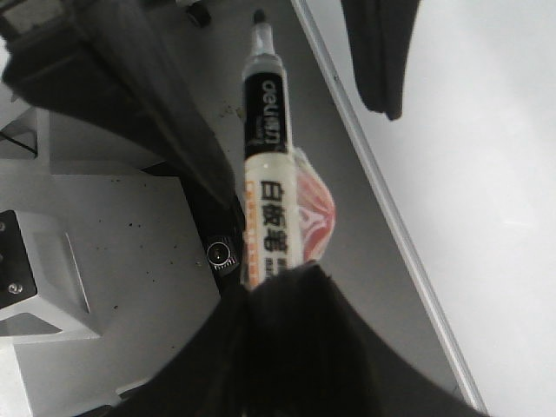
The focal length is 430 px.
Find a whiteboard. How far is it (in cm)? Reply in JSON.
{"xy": [486, 174], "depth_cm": 32.6}
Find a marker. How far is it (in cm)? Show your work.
Location: (268, 174)
Edge pixels: (244, 149), (294, 149)
Span in the image = 294 - 244 = 50 px
Physical span ≈ 1.6 cm
Depth = focal length * physical span / span in the image = 430 * 1.6 / 50 = 13.8 cm
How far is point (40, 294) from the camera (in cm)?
35.2
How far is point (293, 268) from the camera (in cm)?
11.9
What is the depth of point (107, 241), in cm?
62.9
